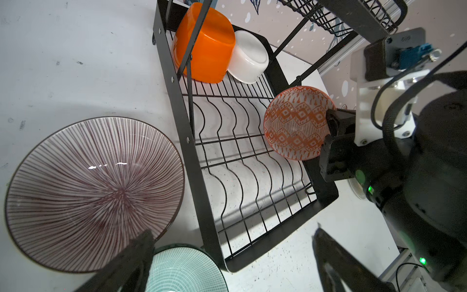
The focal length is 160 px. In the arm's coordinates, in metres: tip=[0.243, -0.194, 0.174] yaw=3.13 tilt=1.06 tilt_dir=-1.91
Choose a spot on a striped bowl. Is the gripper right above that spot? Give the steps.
Striped bowl: at (95, 192)
Spot straight below the gripper: (168, 239)
Gap right in the picture: about -0.086 m
Gap up in the picture: about 0.038 m
Picture right, in the arm's axes = (cos(yaw), sin(yaw)) = (cos(3.13), sin(3.13)) = (-1.000, 0.012)
Picture up, in the arm's axes = (-sin(yaw), cos(yaw)) = (-0.012, -1.000)
Move = gap right * picture right + gap up * picture up = -0.086 * (-1.000, 0.012) + 0.038 * (-0.012, -1.000) = (0.086, -0.039) m
Goal = tip + move = (0.243, -0.194) + (0.086, -0.039) = (0.329, -0.233) m
Length of the move = sqrt(0.086^2 + (-0.039)^2) = 0.094 m
Lined up (within 0.02 m)? 0.094 >= 0.02, so no
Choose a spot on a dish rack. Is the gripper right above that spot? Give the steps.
Dish rack: at (193, 151)
Spot straight below the gripper: (168, 239)
Gap right in the picture: about 0.002 m
Gap up in the picture: about 0.097 m
Picture right, in the arm's axes = (cos(yaw), sin(yaw)) = (cos(3.13), sin(3.13)) = (-1.000, 0.012)
Picture up, in the arm's axes = (-sin(yaw), cos(yaw)) = (-0.012, -1.000)
Move = gap right * picture right + gap up * picture up = 0.002 * (-1.000, 0.012) + 0.097 * (-0.012, -1.000) = (-0.003, -0.097) m
Goal = tip + move = (0.243, -0.194) + (-0.003, -0.097) = (0.240, -0.291) m
Length of the move = sqrt((-0.003)^2 + (-0.097)^2) = 0.097 m
Lined up (within 0.02 m)? 0.097 >= 0.02, so no
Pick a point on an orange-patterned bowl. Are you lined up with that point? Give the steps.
Orange-patterned bowl: at (293, 123)
Spot straight below the gripper: (168, 239)
Gap right in the picture: about 0.168 m
Gap up in the picture: about 0.173 m
Picture right, in the arm's axes = (cos(yaw), sin(yaw)) = (cos(3.13), sin(3.13)) = (-1.000, 0.012)
Picture up, in the arm's axes = (-sin(yaw), cos(yaw)) = (-0.012, -1.000)
Move = gap right * picture right + gap up * picture up = 0.168 * (-1.000, 0.012) + 0.173 * (-0.012, -1.000) = (-0.170, -0.171) m
Goal = tip + move = (0.243, -0.194) + (-0.170, -0.171) = (0.073, -0.365) m
Length of the move = sqrt((-0.170)^2 + (-0.171)^2) = 0.241 m
Lined up (within 0.02 m)? 0.241 >= 0.02, so no
